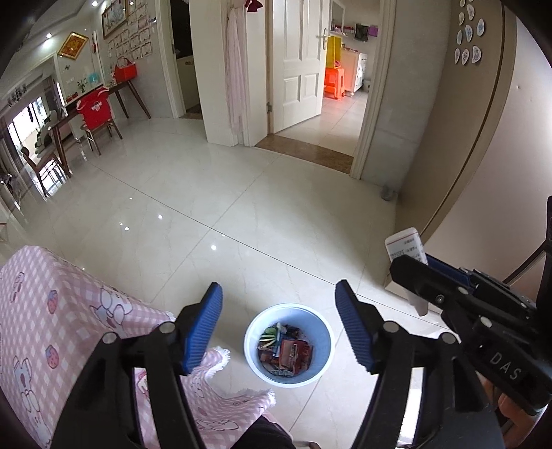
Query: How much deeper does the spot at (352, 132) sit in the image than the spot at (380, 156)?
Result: 72 cm
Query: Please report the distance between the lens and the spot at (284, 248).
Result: 106 cm
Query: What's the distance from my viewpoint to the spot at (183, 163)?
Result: 156 cm
